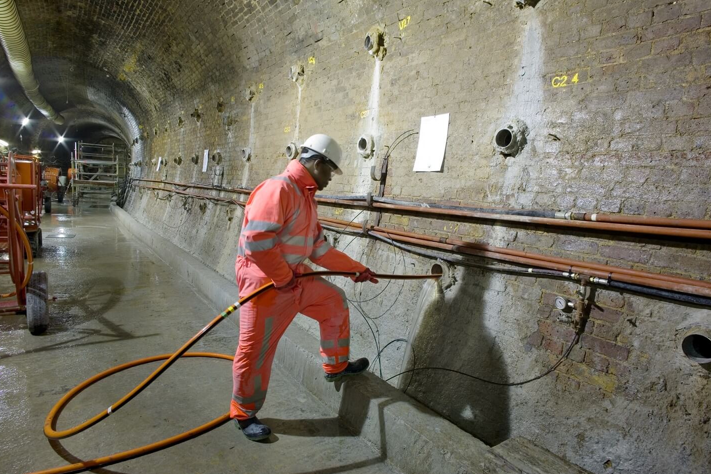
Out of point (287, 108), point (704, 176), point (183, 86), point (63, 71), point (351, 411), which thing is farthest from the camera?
point (63, 71)

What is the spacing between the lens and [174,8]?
7766mm

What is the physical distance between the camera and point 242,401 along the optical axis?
2.60 m

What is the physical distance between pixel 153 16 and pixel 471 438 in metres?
10.2

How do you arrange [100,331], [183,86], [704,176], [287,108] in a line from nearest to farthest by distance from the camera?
[704,176], [100,331], [287,108], [183,86]

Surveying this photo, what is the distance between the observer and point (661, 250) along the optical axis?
2.38 metres

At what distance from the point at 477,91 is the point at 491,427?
2.84m

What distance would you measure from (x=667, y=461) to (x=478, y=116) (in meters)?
2.78

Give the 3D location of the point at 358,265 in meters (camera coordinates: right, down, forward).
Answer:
(0.03, 0.23, 3.09)

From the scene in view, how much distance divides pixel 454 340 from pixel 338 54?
397 centimetres

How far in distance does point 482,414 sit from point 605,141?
7.34 ft

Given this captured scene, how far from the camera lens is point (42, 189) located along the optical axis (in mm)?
12433

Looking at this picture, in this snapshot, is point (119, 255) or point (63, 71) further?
point (63, 71)

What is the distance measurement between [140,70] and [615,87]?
42.4ft

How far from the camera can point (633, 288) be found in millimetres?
2421

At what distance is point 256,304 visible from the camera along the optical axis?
99.6 inches

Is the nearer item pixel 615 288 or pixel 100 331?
pixel 615 288

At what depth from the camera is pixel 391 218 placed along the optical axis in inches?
168

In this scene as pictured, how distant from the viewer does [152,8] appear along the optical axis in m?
8.28

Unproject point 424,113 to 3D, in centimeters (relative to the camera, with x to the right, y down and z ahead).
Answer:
(72, -128, 393)

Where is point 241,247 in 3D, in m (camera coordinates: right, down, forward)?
(-0.78, 0.07, 2.62)

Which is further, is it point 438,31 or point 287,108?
point 287,108

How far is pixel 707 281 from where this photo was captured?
219 centimetres
